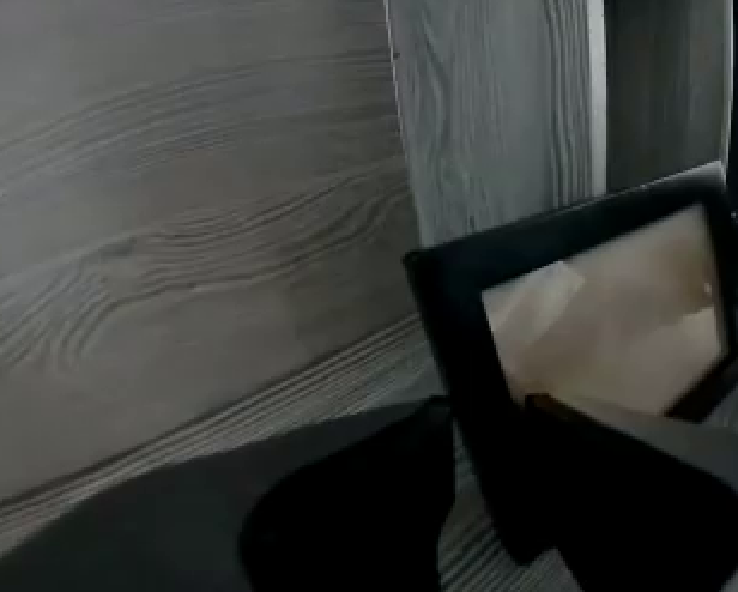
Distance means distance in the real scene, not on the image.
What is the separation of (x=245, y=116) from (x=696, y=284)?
0.728 feet

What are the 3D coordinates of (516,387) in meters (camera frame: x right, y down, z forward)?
(0.043, 0.029, 0.105)

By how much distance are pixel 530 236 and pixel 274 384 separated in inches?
7.30

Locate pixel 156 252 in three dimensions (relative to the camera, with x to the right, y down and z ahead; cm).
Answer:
(-10.6, -1.8, 18.0)

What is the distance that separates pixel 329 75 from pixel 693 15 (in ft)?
1.031

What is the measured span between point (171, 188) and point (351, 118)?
10.1 cm

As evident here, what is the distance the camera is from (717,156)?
20.6 cm

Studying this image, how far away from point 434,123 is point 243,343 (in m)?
0.163

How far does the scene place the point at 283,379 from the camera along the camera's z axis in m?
0.235

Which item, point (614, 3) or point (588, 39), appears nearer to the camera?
point (588, 39)

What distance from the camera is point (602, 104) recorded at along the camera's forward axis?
97mm

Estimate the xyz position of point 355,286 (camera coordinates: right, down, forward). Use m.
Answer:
(-0.008, -0.006, 0.236)

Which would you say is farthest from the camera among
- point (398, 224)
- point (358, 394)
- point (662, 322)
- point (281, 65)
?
point (398, 224)

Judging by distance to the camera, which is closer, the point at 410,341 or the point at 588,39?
the point at 588,39

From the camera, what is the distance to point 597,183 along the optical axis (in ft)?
0.365

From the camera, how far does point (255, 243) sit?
0.656 ft

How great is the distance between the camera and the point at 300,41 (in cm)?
16.6

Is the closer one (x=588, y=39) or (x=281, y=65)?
(x=588, y=39)

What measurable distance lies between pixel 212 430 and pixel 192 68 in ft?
0.611

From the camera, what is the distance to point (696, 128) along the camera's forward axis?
0.212 metres

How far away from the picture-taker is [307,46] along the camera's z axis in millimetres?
168

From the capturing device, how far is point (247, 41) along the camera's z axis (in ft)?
0.514

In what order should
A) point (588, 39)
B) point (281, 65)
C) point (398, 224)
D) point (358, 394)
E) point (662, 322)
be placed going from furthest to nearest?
point (398, 224) > point (358, 394) > point (281, 65) > point (662, 322) > point (588, 39)
